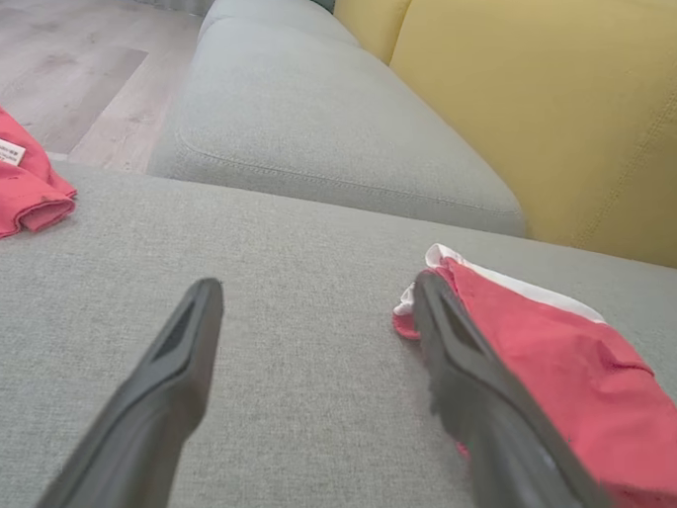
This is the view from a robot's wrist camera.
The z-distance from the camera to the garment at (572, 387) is 27 cm.
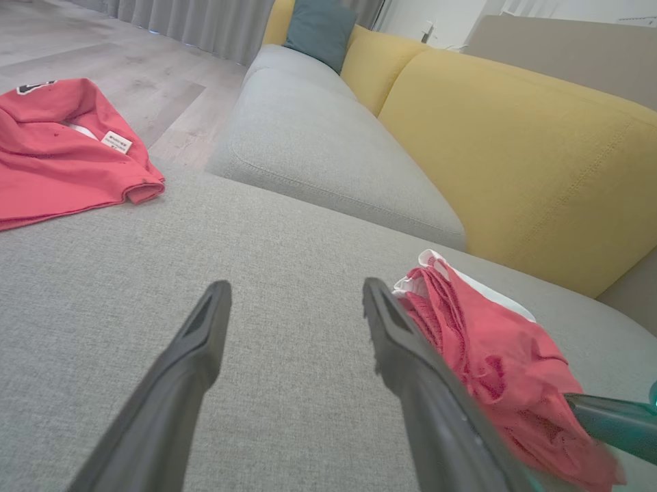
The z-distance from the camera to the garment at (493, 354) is 24 cm.
